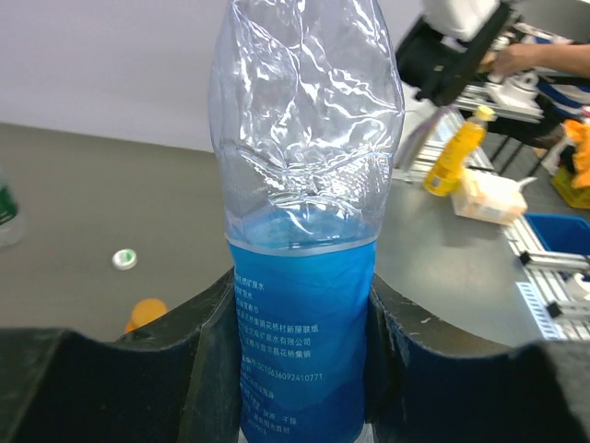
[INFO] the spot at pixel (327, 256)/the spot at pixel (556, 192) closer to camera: the spot at pixel (327, 256)
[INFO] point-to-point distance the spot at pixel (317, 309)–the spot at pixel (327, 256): 1.5 cm
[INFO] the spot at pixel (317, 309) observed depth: 9.9 cm
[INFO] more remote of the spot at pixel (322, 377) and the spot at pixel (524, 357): the spot at pixel (322, 377)
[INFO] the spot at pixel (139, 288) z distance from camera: 55.2 cm
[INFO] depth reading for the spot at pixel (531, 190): 249.4 cm
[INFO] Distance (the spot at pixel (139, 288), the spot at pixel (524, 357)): 58.8 cm
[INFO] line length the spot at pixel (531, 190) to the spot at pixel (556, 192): 22.4 cm
